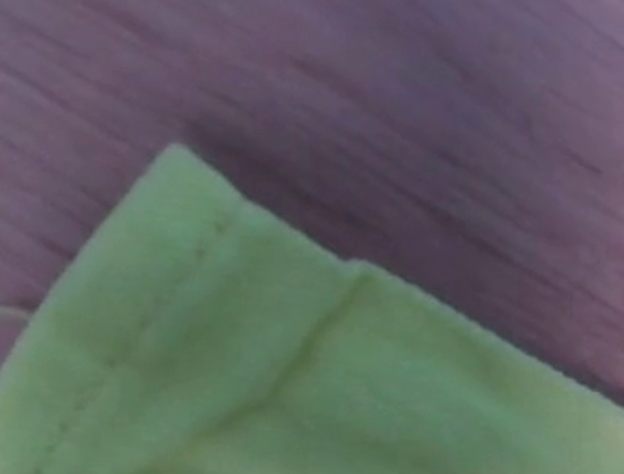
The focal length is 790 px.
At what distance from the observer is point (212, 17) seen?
0.368 feet

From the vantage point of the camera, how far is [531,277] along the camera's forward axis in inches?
4.54

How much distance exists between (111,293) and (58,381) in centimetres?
1.5

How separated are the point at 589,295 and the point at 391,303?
0.033m

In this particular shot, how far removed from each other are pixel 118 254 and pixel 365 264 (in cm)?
3.4

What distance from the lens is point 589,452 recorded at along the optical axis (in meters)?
0.112

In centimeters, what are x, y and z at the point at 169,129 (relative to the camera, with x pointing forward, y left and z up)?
(11.2, 2.1, 1.5)

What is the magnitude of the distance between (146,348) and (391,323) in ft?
0.111

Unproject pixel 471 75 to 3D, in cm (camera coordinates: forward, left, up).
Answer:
(11.5, -2.4, 2.4)

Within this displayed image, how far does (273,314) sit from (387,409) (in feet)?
0.068

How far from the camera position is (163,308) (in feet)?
0.347

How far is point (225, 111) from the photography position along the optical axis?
0.368ft

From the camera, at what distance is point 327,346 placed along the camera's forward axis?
107 millimetres

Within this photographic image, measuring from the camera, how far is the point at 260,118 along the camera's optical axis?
11.3cm

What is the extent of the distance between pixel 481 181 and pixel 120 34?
58 mm

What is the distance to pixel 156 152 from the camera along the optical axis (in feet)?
0.365

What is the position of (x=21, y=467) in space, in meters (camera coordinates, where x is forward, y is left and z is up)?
(0.105, 0.042, -0.033)

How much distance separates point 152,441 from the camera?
4.16 inches
